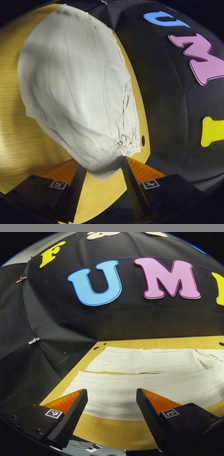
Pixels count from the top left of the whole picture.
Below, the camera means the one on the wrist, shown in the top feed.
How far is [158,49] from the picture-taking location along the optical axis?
419mm

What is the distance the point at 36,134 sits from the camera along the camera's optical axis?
91 mm

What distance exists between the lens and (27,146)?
75 mm

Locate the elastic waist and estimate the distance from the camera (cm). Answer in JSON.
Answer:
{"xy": [125, 143], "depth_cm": 22.9}

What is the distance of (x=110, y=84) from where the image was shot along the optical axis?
23.7 centimetres

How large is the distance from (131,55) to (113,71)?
413 mm

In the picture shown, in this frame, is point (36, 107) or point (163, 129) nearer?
point (36, 107)

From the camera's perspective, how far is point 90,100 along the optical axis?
0.17 m

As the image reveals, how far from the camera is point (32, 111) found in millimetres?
89

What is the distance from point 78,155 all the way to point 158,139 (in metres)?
0.51

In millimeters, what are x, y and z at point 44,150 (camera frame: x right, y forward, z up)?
(-82, 93, -54)

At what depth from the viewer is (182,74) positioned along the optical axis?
0.38 m

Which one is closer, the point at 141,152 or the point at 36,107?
the point at 36,107

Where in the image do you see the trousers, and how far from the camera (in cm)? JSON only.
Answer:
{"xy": [77, 87], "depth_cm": 14.6}

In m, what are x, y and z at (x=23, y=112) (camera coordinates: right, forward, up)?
(-0.102, 0.081, 0.000)

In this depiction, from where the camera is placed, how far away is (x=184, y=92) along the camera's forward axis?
1.276 feet

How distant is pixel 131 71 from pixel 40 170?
0.59m

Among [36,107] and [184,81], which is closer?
[36,107]

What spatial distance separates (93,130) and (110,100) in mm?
92
